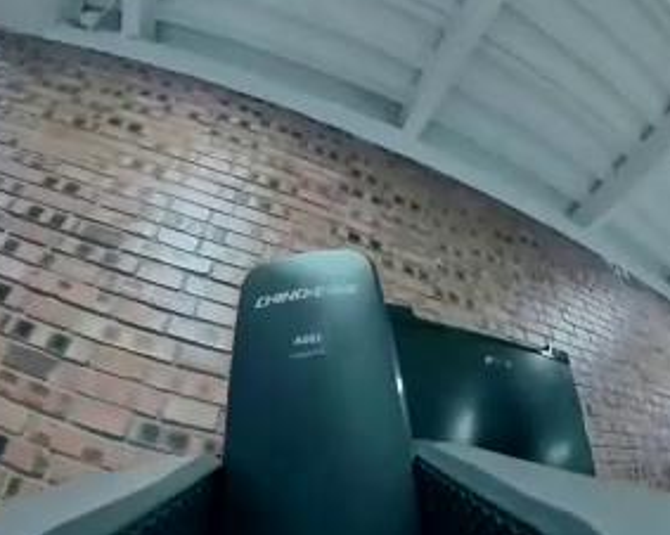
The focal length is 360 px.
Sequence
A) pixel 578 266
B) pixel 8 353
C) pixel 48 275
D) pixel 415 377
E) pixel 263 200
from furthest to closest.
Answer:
pixel 578 266
pixel 263 200
pixel 48 275
pixel 8 353
pixel 415 377

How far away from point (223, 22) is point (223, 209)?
126.5 cm

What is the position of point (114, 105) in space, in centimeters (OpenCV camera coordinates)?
(-79.0, -59.9, 110.5)

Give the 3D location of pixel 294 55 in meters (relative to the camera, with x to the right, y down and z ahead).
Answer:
(-0.203, -1.133, 1.746)

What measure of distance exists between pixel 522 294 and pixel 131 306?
140.8 centimetres

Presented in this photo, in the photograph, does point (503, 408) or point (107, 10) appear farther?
point (107, 10)

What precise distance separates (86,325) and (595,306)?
84.28 inches

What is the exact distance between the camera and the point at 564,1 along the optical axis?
1396 mm

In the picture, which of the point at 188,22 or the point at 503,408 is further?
the point at 188,22

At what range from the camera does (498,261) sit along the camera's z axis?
1.472 meters

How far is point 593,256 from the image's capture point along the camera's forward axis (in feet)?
6.658

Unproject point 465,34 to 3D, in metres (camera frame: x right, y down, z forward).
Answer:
(0.625, -1.105, 1.491)

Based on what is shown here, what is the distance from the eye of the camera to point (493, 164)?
216.1 centimetres

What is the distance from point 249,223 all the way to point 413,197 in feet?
2.480

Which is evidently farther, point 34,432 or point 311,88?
point 311,88

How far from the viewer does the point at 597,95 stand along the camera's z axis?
68.31 inches

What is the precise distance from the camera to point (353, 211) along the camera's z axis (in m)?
1.261

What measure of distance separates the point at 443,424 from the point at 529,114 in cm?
208.5

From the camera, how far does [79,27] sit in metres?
1.341

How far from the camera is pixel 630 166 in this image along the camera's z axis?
196.3 centimetres

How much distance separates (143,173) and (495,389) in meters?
1.053

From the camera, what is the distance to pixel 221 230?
3.184 ft

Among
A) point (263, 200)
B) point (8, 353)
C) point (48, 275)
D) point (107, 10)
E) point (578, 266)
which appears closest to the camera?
point (8, 353)
